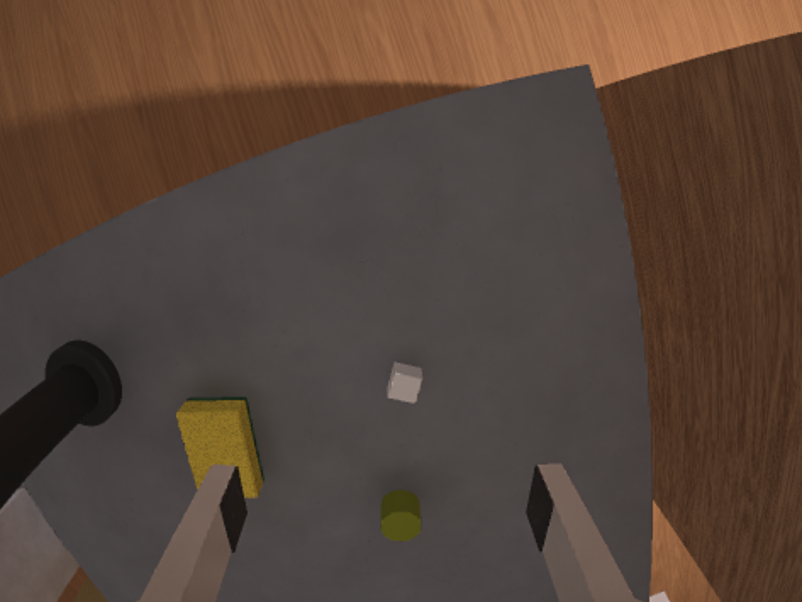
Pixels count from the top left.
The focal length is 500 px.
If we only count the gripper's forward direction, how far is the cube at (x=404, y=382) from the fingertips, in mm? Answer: 273 millimeters
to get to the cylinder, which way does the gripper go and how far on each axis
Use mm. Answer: 13 millimeters right, 245 millimeters down and 256 millimeters forward
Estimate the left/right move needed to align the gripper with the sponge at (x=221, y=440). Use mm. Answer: 152 millimeters left
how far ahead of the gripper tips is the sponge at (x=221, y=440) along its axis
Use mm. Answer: 265 millimeters
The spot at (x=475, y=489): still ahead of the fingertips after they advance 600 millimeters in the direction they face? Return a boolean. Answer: false
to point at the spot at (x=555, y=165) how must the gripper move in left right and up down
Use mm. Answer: 142 millimeters right and 75 millimeters up
